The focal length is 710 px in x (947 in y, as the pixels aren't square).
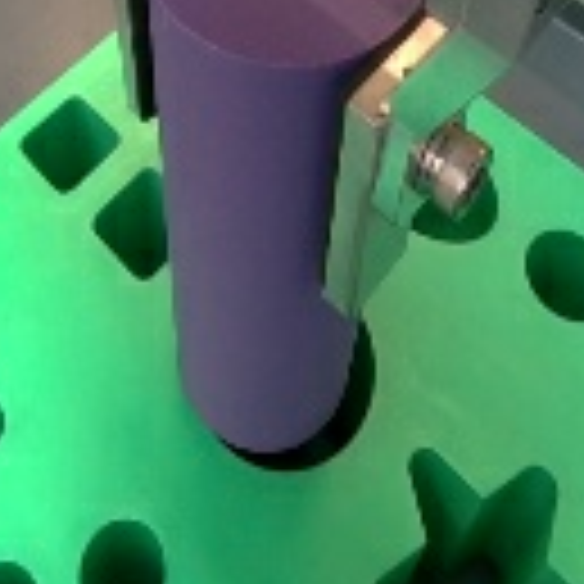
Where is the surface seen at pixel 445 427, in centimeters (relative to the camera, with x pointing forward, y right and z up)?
(19.7, 4.1, -2.8)

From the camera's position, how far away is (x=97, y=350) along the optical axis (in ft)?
0.656

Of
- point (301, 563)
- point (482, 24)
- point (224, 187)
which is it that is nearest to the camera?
point (482, 24)

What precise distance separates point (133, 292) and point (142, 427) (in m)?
0.035

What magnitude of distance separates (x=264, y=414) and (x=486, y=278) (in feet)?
0.283

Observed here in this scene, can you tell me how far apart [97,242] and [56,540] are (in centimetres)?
7.4

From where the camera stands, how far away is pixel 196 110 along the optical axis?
0.123m

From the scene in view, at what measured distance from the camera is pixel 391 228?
135 millimetres

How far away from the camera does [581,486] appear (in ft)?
0.632

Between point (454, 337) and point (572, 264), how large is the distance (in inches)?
2.10

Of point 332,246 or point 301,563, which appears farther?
point 301,563

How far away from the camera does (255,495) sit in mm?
184

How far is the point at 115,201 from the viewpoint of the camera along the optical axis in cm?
22.8

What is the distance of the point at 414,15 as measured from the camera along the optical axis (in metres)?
0.120

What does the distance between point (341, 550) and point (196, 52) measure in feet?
0.343

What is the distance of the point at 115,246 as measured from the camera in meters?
0.237

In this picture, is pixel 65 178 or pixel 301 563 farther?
pixel 65 178

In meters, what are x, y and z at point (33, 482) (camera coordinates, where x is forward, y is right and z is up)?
(0.181, -0.069, -0.038)

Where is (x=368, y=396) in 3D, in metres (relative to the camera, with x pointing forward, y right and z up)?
(0.212, 0.022, -0.023)

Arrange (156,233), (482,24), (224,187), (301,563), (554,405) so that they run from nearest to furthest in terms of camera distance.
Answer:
(482,24)
(224,187)
(301,563)
(554,405)
(156,233)

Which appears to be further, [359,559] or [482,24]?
[359,559]

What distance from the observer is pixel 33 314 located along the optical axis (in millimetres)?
204

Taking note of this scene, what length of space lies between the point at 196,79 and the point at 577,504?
0.133 m
